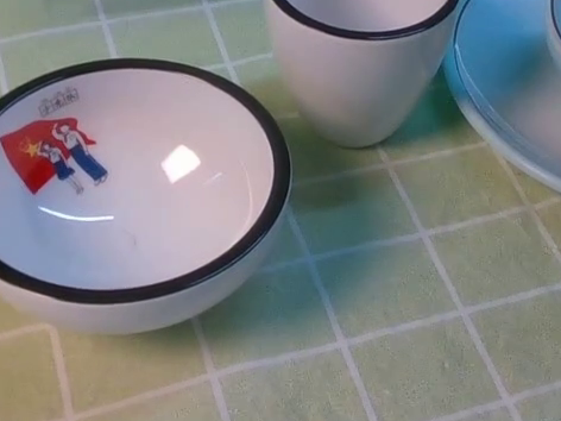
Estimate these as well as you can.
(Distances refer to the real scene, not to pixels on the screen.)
The straight-line distance between the spot at (304,66) and the spot at (462,4) is 11 cm.
The z-distance from the camera to the spot at (258,291) is 40 cm.
The segment joining the spot at (258,291) and the spot at (171,18) has a length of 16 cm.
From where the picture was taken, the spot at (462,4) is about 48 cm away.
When the spot at (205,213) and the spot at (171,18) are compared by camera distance, the farther is the spot at (171,18).
The camera depth at the spot at (137,261) is 40 cm.
The spot at (304,66) appears at a camera distance of 40 cm.
